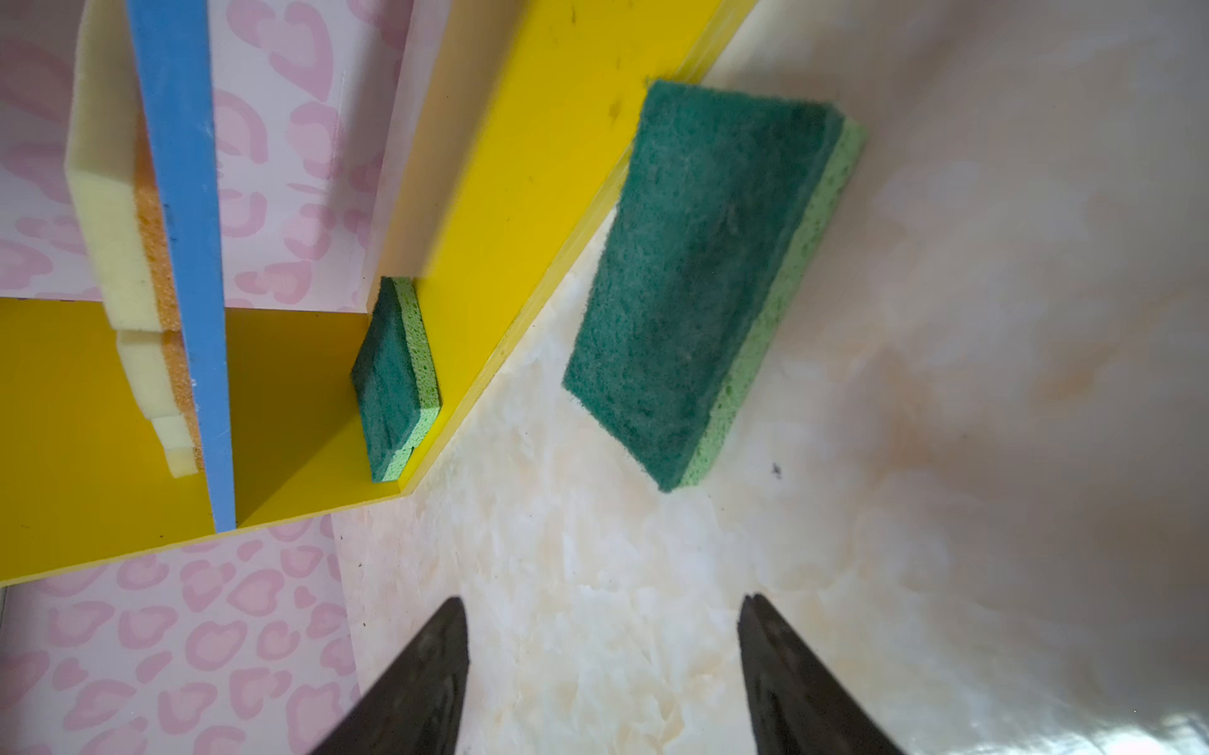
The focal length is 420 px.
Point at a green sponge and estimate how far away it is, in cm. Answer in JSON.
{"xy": [740, 166], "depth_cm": 12.0}
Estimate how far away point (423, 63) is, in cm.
34.2
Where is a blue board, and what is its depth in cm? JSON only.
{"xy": [170, 29], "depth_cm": 8.9}
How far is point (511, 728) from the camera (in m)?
0.282
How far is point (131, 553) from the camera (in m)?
0.289
